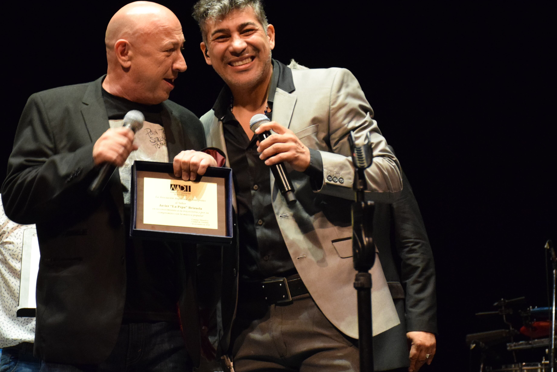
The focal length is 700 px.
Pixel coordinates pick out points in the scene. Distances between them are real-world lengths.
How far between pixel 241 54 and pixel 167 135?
1.06 ft

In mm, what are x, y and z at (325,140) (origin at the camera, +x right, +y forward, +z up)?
(139, 2066, 133)

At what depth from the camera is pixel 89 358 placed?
65.9 inches

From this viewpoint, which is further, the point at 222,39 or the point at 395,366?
the point at 395,366

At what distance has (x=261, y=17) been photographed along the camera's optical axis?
7.03ft

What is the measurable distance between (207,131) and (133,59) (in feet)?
1.13

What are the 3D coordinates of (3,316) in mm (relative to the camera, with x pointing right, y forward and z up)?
(-1220, 3148, -580)

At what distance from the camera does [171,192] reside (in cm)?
176

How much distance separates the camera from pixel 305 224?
6.28 ft

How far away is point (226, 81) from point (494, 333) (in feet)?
15.0

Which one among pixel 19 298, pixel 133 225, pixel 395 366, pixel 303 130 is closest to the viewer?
pixel 133 225

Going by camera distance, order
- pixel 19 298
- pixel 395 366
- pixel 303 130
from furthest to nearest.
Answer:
1. pixel 19 298
2. pixel 395 366
3. pixel 303 130

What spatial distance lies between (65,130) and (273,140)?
0.57 m

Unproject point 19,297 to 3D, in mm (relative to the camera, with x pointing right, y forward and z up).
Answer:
(-1133, 3102, -488)

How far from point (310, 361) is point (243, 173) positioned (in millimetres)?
567

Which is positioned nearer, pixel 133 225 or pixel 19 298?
pixel 133 225

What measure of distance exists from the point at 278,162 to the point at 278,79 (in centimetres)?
47

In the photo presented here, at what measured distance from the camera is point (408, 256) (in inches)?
115

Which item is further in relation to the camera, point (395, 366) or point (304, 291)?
point (395, 366)

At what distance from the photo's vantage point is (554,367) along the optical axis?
493 centimetres

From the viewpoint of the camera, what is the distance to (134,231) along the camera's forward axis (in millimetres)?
1685

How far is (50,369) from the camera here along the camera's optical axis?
67.0 inches

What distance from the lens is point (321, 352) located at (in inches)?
73.2
